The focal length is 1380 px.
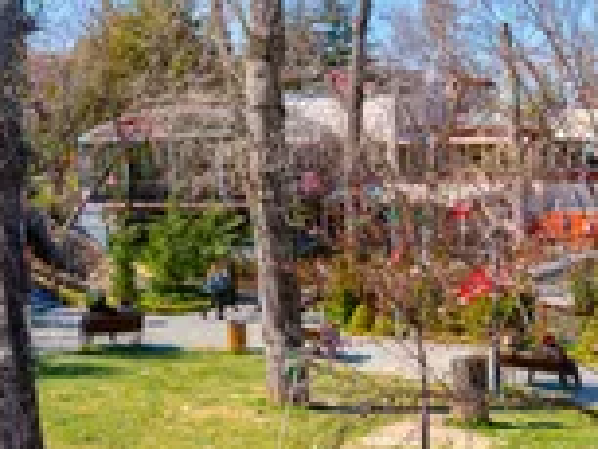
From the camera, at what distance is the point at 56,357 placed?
22.1 metres

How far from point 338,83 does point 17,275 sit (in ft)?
60.1

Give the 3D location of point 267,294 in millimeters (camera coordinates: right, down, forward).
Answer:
(-363, 891, 17565)

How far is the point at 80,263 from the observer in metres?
33.9

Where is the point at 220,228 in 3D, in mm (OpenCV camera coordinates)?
(-1621, 95, 30202)

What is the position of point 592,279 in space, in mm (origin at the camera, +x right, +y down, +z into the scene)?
(4474, 829, 20651)

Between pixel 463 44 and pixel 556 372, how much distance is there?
8.42 meters

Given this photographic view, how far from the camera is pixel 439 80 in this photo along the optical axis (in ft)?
106

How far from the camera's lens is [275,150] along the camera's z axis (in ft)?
56.2

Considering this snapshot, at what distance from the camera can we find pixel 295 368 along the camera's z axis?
626 inches

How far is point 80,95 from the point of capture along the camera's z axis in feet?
103

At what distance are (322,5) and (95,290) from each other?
19.3 m

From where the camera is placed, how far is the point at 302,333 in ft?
59.8

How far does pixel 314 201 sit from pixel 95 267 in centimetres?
547

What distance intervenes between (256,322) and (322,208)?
528cm

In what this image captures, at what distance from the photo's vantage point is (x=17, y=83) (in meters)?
12.5

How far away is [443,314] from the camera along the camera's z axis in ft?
70.9
